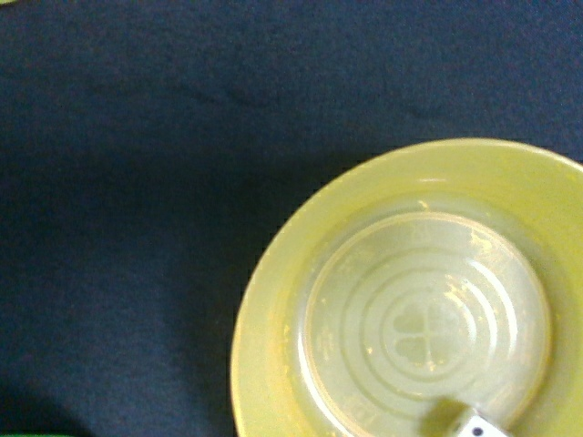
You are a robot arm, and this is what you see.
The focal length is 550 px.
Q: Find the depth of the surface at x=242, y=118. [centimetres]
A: Roughly 18.9 cm from the viewpoint.
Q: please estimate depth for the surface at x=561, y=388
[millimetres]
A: I'd say 184 mm.
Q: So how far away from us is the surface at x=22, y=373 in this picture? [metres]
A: The camera is 0.192 m from the surface at x=22, y=373.
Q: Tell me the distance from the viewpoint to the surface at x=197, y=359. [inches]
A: It's roughly 7.5 in from the lens.
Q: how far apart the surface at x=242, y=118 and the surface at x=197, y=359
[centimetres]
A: Looks like 8.4 cm.
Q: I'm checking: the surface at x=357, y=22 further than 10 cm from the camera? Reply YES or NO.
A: YES
